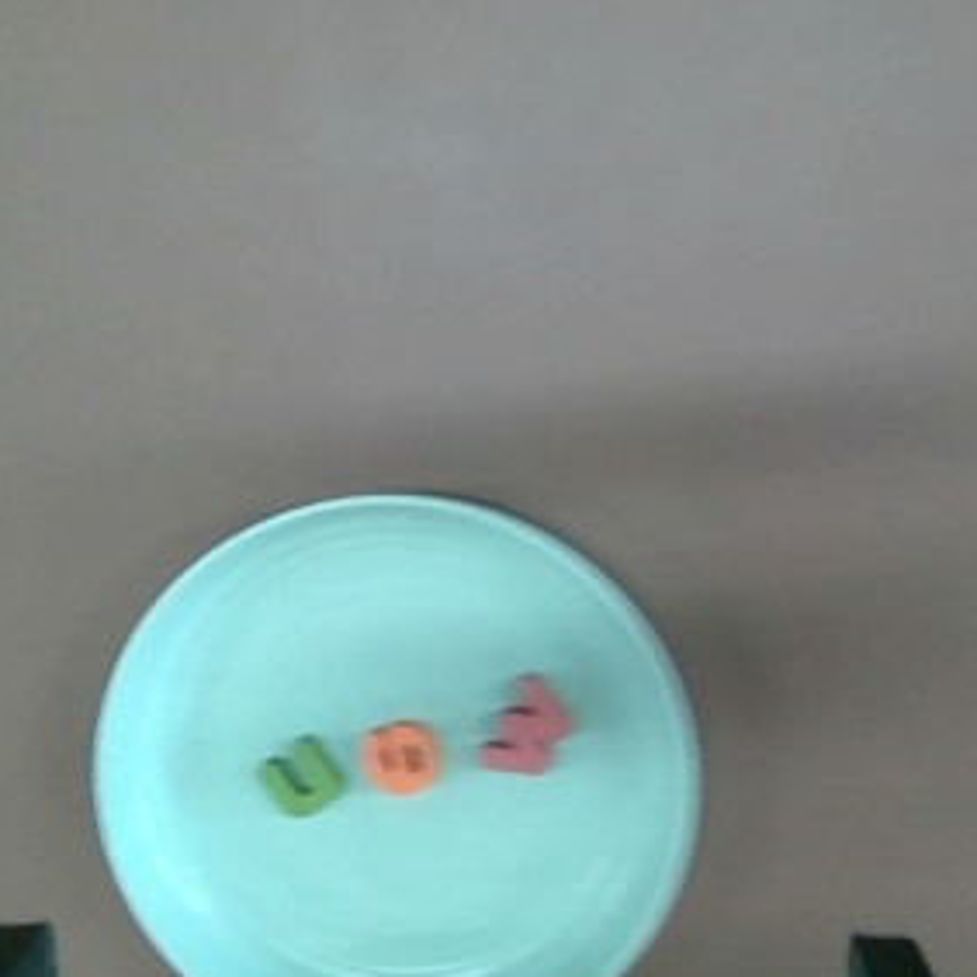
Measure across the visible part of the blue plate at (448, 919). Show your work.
True size ≈ 19.8 cm
Edges: (98, 779), (698, 779)
Size in the image = 698 - 98 = 600 px
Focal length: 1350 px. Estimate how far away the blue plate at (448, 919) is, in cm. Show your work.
Distance = focal length * true size / size in the image = 1350 * 19.8 / 600 = 44.5 cm
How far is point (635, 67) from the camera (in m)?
0.430
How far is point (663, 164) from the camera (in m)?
0.434
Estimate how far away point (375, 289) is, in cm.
44.3
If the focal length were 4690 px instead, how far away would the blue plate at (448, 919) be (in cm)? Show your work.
Distance = focal length * true size / size in the image = 4690 * 19.8 / 600 = 154.8 cm
